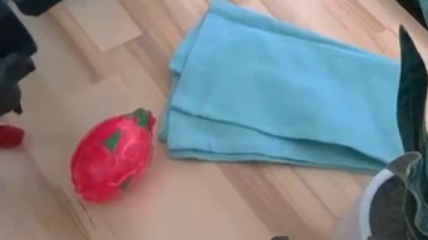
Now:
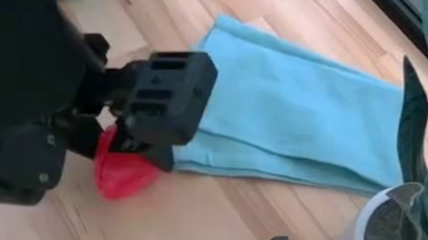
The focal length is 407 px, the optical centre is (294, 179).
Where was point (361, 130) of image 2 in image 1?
[362, 108]
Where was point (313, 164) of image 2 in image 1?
[316, 145]
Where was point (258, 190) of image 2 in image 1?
[262, 174]
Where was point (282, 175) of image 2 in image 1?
[285, 158]
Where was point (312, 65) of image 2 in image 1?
[310, 45]
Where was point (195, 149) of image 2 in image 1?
[197, 136]
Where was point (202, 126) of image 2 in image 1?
[202, 113]
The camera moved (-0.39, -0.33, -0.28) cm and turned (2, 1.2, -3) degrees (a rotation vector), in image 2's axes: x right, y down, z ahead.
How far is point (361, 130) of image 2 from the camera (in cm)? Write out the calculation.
Same point in image 1: (362, 108)
Lens distortion: small
Without the rotation = (362, 108) rotated by (-2, -1.2, 3) degrees = (356, 126)
Disparity in x = 356 - 361 = -5 px, too small to triangulate
Depth by eye: about 37.4 cm
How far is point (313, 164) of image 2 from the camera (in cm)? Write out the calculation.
Same point in image 1: (316, 145)
Lens distortion: small
Without the rotation = (316, 145) rotated by (-2, -1.2, 3) degrees = (309, 160)
Disparity in x = 309 - 313 = -4 px, too small to triangulate
Depth by eye: about 35.3 cm
